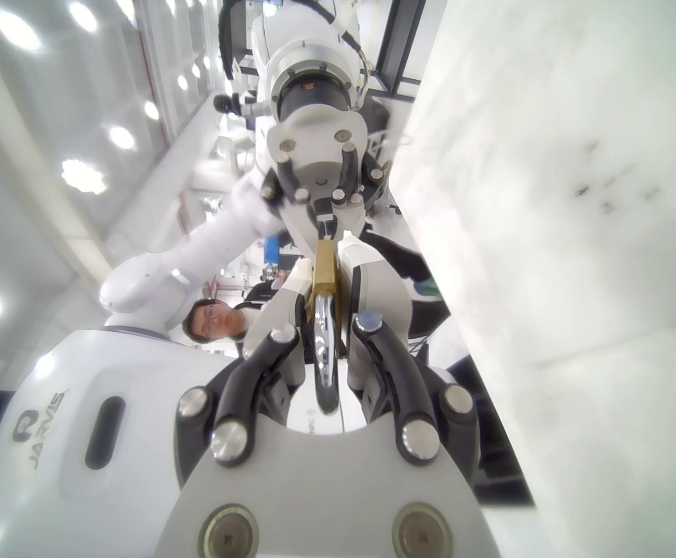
1. I'd like the distance from the camera to the brass lock near (324,273). Answer in centimeters.
approx. 11.2 cm
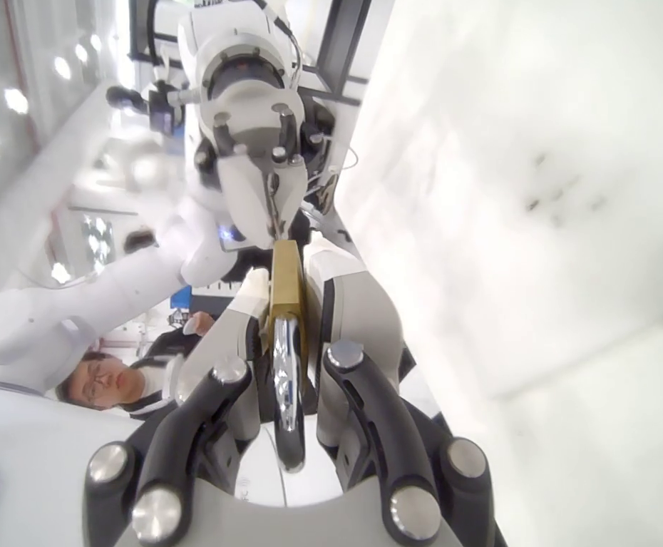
2. I'd like the distance from the camera to the surface at (60,190). Answer in centimeters.
approx. 421.1 cm
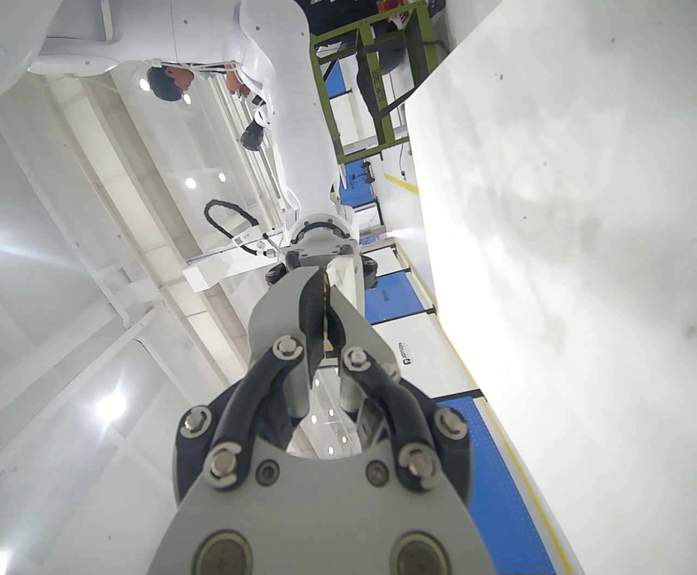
3. I'd like the distance from the camera to the black-headed metal key near (310,321). Answer in centimeters.
approx. 11.2 cm
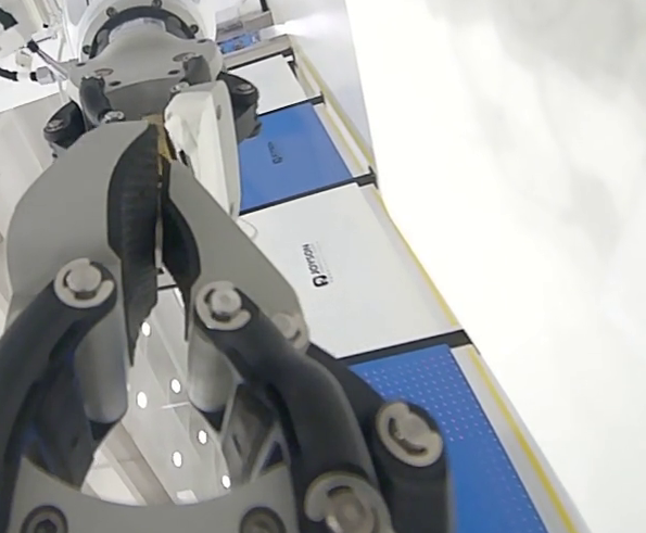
4. I'd like the distance from the camera to the surface at (502,455). Answer in centimeters.
approx. 244.0 cm
